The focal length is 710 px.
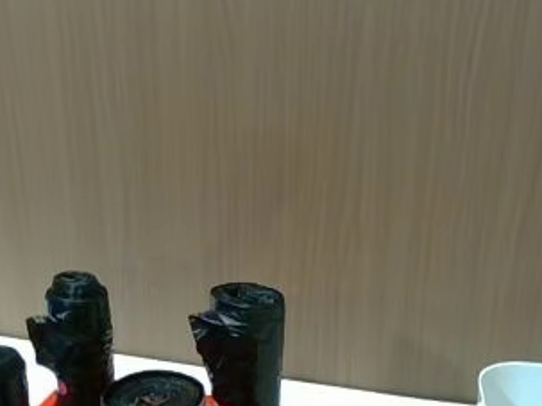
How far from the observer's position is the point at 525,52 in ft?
1.738

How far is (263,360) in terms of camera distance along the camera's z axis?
40.8 cm

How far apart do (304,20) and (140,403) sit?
0.351 m

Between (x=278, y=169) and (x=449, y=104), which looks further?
(x=278, y=169)

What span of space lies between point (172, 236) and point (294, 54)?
0.194 m

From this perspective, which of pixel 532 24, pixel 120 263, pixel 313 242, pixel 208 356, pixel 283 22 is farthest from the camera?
pixel 120 263

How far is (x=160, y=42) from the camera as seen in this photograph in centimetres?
58.9

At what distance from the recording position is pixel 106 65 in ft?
1.986

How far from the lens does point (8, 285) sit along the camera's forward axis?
0.693 meters

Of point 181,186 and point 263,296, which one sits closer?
point 263,296

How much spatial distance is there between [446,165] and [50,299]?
12.44 inches

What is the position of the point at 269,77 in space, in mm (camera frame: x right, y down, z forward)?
(-3, -99, 577)

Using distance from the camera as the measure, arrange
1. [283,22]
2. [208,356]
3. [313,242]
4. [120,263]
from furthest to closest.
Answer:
[120,263] > [313,242] > [283,22] > [208,356]

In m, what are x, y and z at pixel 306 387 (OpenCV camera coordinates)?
(0.032, 0.169, 0.637)

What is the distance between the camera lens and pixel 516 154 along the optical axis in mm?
550

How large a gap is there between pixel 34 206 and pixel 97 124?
109 mm

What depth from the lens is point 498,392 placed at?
0.441 meters

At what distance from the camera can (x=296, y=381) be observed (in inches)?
25.34

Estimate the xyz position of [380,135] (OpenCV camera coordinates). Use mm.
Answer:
(84, -52, 569)

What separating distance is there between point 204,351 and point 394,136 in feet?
0.809

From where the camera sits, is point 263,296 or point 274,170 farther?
point 274,170

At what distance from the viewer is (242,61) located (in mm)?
578

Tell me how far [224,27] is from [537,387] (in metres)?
0.351
